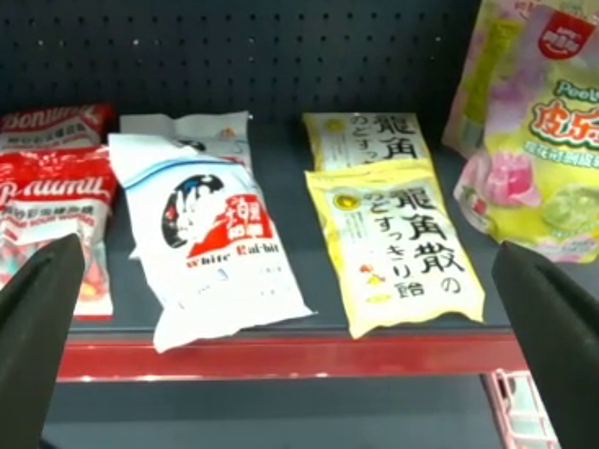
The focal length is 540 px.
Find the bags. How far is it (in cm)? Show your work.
Position in the image: (212, 222)
Edge pixels: (134, 243), (266, 211)
Size in the image = sqrt((266 - 134)^2 + (243 - 211)^2) = 136 px
Actual size ≈ 11.6 cm
Depth = focal length * actual size / size in the image = 540 * 11.6 / 136 = 46.1 cm
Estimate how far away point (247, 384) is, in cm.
80.8
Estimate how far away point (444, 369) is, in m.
0.47
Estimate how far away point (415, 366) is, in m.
0.47
